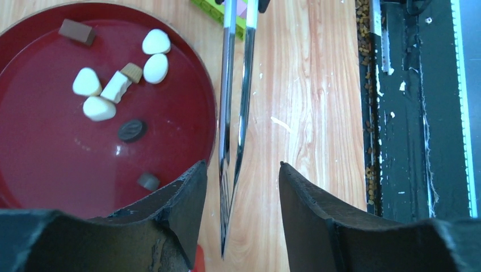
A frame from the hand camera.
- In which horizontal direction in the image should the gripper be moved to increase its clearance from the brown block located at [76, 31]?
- right
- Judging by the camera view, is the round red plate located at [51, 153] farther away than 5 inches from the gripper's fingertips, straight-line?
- yes
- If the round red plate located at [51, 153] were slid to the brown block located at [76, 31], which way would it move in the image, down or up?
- up
